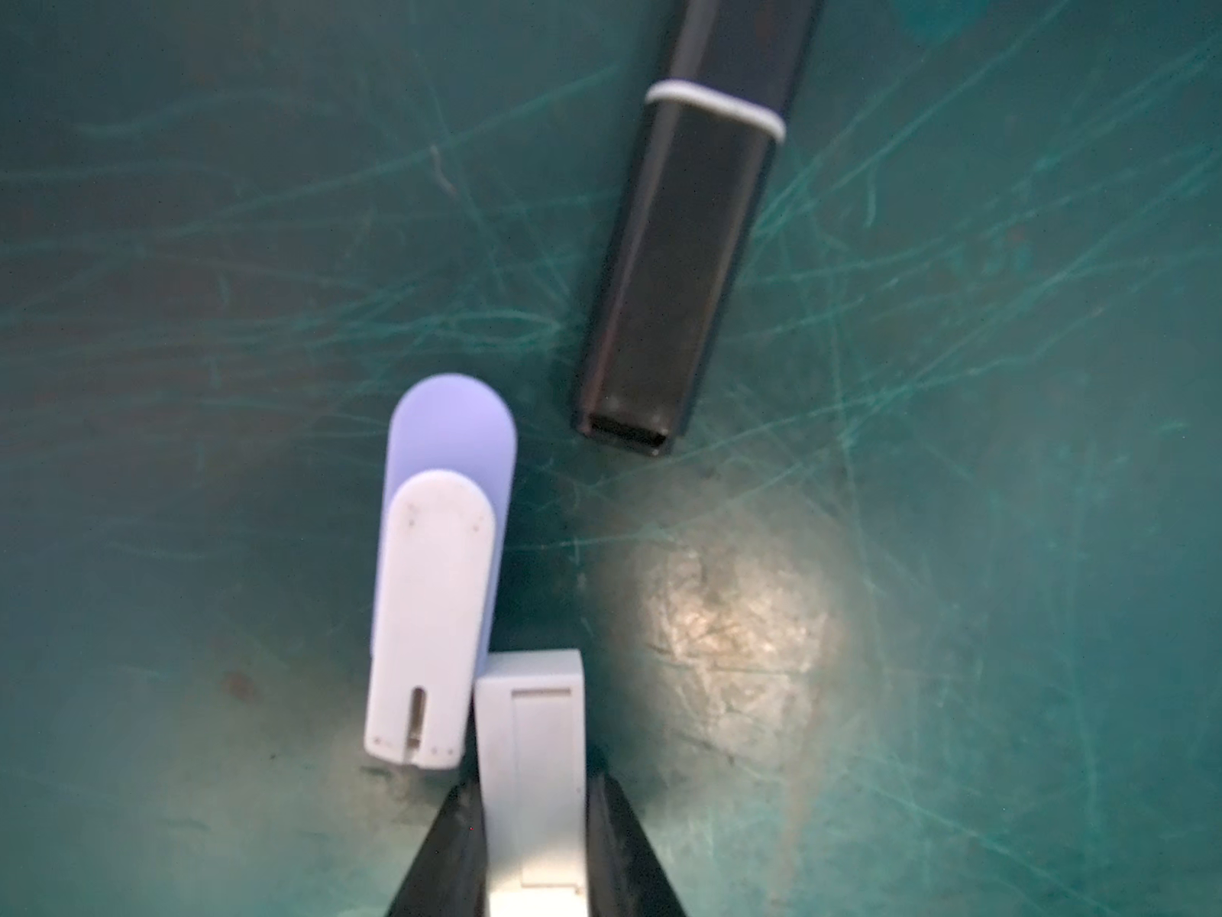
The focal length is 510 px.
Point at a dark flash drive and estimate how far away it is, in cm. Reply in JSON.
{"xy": [717, 103], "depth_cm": 6.5}
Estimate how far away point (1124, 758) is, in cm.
9.2
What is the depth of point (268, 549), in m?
0.09
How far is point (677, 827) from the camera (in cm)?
9.7
